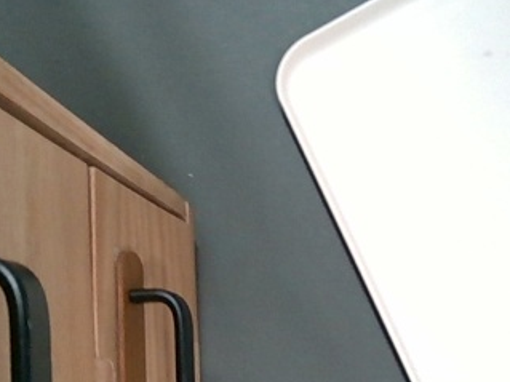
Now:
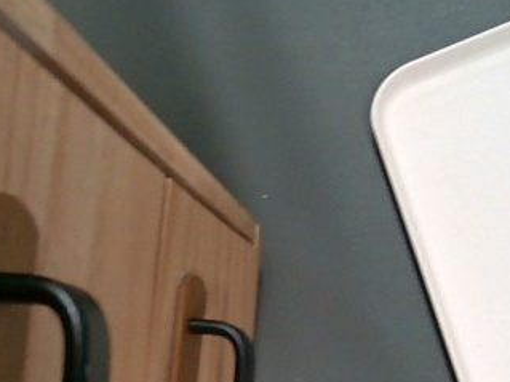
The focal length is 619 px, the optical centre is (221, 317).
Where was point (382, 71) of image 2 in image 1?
[282, 47]
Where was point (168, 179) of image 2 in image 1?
[91, 168]
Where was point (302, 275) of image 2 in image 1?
[234, 243]
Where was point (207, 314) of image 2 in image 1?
[145, 284]
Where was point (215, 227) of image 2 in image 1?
[143, 207]
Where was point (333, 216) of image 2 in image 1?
[254, 185]
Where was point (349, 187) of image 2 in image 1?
[265, 157]
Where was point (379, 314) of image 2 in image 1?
[306, 269]
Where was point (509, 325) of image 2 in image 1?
[420, 263]
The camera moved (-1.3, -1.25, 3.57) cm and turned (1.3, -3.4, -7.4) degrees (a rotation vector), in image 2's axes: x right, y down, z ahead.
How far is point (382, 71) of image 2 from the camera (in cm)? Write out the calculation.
Match in image 1: (282, 47)
Lens distortion: small
With the camera's turn undone = (282, 47) rotated by (-1.3, 3.4, 7.4) degrees = (352, 74)
Parallax in x = 352 − 382 = -30 px
Pixels from centre = 352 − 221 = 131 px
Depth = (focal length × move right − pixels from centre × move ahead) ÷ parallax = (619 × (-1.3) − 131 × 3.57) ÷ (-30) = (-804.7 − 467.67) ÷ (-30) = -1272.37 ÷ (-30) = 42.4 cm
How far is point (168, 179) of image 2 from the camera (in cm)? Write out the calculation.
Match in image 1: (91, 168)
Lens distortion: small
With the camera's turn undone = (91, 168) rotated by (-1.3, 3.4, 7.4) degrees = (148, 171)
Parallax in x = 148 − 168 = -20 px
Pixels from centre = 148 − 221 = -73 px
Depth = (focal length × move right − pixels from centre × move ahead) ÷ parallax = (619 × (-1.3) − (-73) × 3.57) ÷ (-20) = (-804.7 − (-260.61)) ÷ (-20) = -544.09 ÷ (-20) = 27.2 cm
